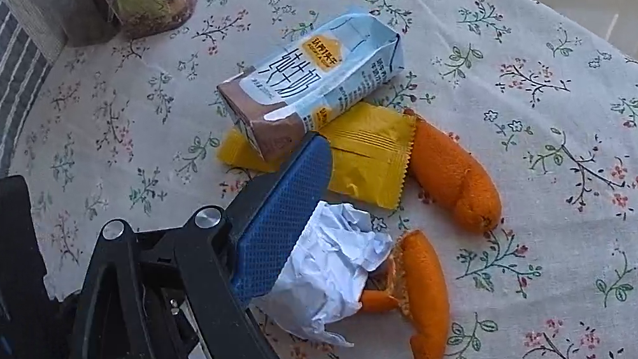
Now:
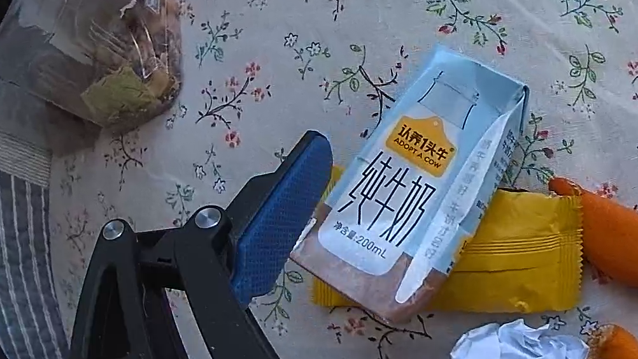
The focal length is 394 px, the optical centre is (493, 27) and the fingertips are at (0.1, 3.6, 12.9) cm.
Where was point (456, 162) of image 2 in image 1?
[339, 67]
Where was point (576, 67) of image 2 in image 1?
[456, 54]
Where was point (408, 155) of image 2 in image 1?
[312, 55]
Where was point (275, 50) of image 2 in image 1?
[261, 5]
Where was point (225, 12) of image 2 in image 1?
out of view
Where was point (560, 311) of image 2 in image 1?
[383, 210]
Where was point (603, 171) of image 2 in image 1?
[451, 123]
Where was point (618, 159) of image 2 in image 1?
[466, 119]
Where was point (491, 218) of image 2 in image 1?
[352, 115]
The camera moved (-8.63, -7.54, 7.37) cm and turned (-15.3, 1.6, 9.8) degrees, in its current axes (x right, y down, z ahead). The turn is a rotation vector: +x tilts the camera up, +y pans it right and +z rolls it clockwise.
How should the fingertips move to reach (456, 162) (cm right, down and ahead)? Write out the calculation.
Same point in image 1: (339, 67)
Lens distortion: small
Without the rotation = (339, 67) rotated by (15.3, -1.6, -9.8) degrees = (326, -11)
Disparity in y = -11 - 162 = -173 px
Pixels from centre = -11 - 27 = -38 px
Depth = (focal length * move down - pixels from centre * move ahead) / disparity = (394 * (-7.54) - (-38) * 7.37) / (-173) = (-2970.76 - (-280.06)) / (-173) = -2690.7 / (-173) = 15.6 cm
Right of the camera ~ -1.5 cm
Down from the camera ~ 5.6 cm
From the fingertips = (right, down, depth) - fingertips = (-1.5, 5.6, 15.6) - (0.1, 3.6, 12.9) = (-1.6, 2.0, 2.7) cm
Would closing now pinch that exact spot? no
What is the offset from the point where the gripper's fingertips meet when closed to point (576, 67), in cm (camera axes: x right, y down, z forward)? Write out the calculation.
Same point in image 1: (456, 54)
Lens distortion: small
Without the rotation = (456, 54) rotated by (15.3, -1.6, -9.8) degrees = (440, -45)
Disparity in x = 440 - 576 = -136 px
Pixels from centre = 440 - 493 = -53 px
Depth = (focal length * move right - pixels from centre * move ahead) / disparity = (394 * (-8.63) - (-53) * 7.37) / (-136) = (-3400.22 - (-390.61)) / (-136) = -3009.61 / (-136) = 22.1 cm
Right of the camera = (x - centre x) * depth / focal length = (576 - 493) * 22.1 / 394 = 4.7 cm
Down from the camera = (y - centre y) * depth / focal length = (67 - 27) * 22.1 / 394 = 2.2 cm
From the fingertips = (right, down, depth) - fingertips = (4.7, 2.2, 22.1) - (0.1, 3.6, 12.9) = (4.6, -1.4, 9.2) cm
Would closing now pinch that exact spot? no
